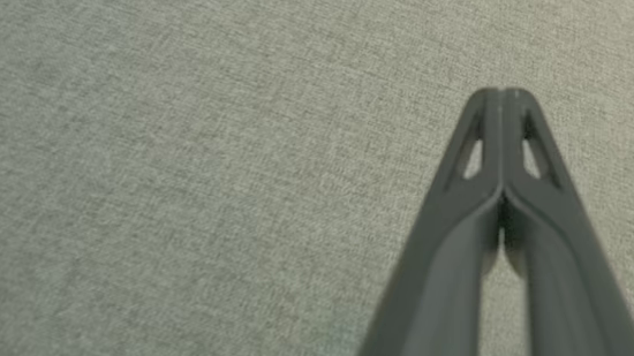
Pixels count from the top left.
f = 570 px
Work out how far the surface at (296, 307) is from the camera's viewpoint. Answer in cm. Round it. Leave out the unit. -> 16
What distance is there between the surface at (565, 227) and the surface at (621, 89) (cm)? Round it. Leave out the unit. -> 18
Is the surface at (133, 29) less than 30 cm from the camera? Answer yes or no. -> yes
